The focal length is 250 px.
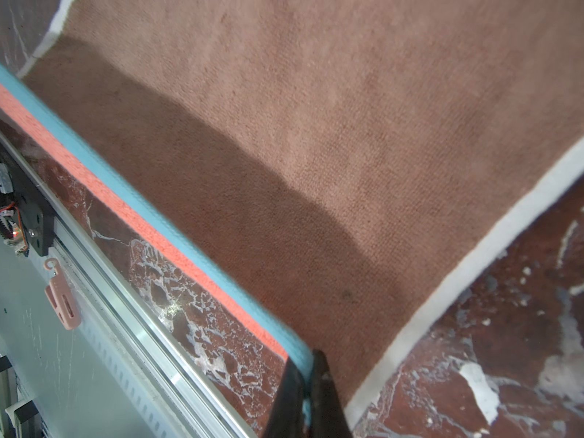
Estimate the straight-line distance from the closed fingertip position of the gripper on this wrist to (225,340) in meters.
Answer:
0.111

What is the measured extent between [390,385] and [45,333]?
0.514 m

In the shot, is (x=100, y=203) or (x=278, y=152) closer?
(x=278, y=152)

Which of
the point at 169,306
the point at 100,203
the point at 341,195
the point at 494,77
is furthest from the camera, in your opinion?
the point at 100,203

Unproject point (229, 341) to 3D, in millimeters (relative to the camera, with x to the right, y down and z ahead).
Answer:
(-46, 84, 184)

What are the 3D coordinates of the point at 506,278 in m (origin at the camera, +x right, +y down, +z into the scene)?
(0.084, 0.022, 0.093)

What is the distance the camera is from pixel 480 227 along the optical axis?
0.092 meters

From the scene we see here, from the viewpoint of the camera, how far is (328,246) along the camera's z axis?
4.58 inches

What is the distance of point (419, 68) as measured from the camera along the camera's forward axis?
0.290 ft

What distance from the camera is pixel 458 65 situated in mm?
83

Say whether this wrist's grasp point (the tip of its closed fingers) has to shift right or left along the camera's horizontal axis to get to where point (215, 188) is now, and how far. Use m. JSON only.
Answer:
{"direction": "left", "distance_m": 0.044}

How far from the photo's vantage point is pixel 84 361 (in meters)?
0.333

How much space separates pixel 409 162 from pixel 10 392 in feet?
3.096

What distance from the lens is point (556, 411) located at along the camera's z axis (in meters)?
0.093

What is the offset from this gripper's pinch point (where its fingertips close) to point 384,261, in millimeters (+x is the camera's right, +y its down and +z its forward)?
(37, -33, 14)

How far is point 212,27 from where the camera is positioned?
12.3 cm

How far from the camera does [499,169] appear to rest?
85 mm

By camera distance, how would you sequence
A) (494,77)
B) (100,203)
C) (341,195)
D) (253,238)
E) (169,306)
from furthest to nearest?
(100,203) → (169,306) → (253,238) → (341,195) → (494,77)

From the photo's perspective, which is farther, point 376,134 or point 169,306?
point 169,306

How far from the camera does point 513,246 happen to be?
0.090m

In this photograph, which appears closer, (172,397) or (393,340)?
(393,340)

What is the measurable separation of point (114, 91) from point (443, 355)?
23.3cm

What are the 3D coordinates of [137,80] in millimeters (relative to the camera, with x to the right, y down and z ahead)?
(-92, -78, 154)

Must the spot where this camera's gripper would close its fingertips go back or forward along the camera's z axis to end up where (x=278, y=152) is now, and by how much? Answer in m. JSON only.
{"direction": "forward", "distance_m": 0.025}

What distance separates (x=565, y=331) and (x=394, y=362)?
0.064 metres

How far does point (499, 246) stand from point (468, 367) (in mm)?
53

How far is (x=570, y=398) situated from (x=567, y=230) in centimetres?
6.2
